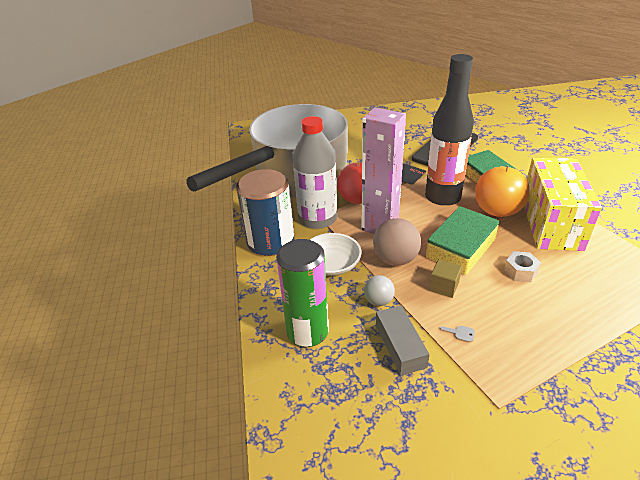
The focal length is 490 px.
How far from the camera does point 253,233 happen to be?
71.2 cm

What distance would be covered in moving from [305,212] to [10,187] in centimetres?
249.7

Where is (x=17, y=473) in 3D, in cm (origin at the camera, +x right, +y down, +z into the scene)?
(-87.5, 67.5, 143.1)

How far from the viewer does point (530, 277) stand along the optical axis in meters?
0.663

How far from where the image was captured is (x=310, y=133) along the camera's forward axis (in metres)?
0.694

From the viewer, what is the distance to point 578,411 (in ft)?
1.717

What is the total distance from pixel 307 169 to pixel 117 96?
10.768 ft

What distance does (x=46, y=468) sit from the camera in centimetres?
143.9

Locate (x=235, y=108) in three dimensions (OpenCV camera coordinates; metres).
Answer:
(-0.560, -0.871, 3.278)

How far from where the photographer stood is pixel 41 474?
4.677 feet

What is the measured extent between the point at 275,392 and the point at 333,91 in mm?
3103

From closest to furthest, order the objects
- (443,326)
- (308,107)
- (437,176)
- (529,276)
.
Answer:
(443,326) → (529,276) → (437,176) → (308,107)

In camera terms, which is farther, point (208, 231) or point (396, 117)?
point (208, 231)

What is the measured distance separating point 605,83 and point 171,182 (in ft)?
6.732

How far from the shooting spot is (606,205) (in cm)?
79.6

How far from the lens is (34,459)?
57.54 inches

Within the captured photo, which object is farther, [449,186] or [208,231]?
[208,231]
